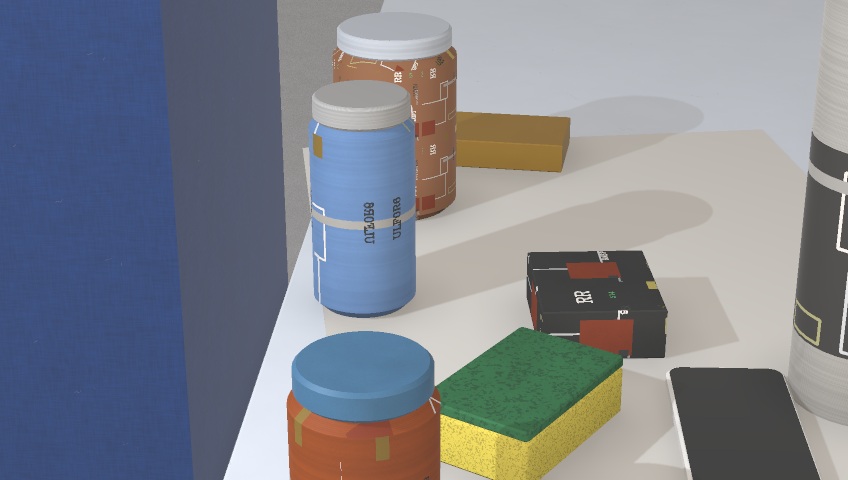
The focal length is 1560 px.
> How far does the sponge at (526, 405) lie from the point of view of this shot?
31.8 in or so.
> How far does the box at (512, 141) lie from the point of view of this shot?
48.3 in or so.
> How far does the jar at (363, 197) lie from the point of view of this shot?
37.3 in or so.
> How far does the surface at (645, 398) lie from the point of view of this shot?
35.0 in or so.
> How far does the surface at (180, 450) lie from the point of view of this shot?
78.1 in or so.
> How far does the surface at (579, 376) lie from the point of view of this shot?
33.0 in or so.
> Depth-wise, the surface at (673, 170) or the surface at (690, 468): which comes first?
It looks like the surface at (690, 468) is nearer.
